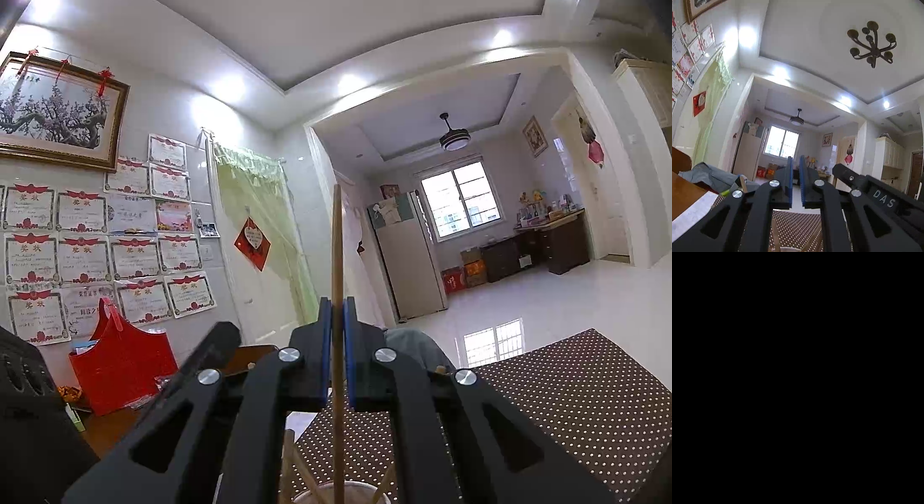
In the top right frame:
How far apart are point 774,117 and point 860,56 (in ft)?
14.34

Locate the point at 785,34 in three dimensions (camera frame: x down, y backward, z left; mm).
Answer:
(-1437, -1464, 184)

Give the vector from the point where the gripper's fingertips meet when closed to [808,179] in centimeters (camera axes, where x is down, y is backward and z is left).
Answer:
(0.2, 4.5, -1.1)

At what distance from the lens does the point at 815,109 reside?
3871 mm

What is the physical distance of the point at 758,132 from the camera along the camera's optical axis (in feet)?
11.55

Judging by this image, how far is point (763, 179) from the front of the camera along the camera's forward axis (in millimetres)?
3811

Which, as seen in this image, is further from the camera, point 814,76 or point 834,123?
point 834,123

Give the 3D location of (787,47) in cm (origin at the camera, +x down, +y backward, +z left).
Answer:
(-135.5, -173.0, 17.5)

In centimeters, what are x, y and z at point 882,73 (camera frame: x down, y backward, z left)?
(-96.3, -159.5, -153.8)

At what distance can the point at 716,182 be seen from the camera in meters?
0.47

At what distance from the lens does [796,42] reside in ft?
5.23

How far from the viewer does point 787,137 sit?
5.12m

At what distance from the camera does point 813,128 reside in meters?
5.19

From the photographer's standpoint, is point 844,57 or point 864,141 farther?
point 864,141

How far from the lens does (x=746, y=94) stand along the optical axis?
87.95 inches

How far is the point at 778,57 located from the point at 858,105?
2136mm

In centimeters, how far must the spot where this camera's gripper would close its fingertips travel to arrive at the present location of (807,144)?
516.9

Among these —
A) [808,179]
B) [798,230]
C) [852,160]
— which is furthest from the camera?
[852,160]

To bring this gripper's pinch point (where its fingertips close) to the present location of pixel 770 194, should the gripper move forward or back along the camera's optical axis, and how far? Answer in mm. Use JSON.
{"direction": "back", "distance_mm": 63}

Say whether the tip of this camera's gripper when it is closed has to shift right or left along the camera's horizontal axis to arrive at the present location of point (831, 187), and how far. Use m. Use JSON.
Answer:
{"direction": "right", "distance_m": 0.028}

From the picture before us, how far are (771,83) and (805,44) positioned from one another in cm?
117.6

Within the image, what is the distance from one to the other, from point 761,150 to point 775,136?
1.50 m

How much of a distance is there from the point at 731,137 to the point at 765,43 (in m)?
1.88

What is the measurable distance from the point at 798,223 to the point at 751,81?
8.336 ft

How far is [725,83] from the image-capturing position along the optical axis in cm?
177.2

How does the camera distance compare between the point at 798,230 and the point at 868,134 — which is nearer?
the point at 798,230

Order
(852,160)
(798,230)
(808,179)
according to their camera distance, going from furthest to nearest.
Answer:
(852,160), (798,230), (808,179)
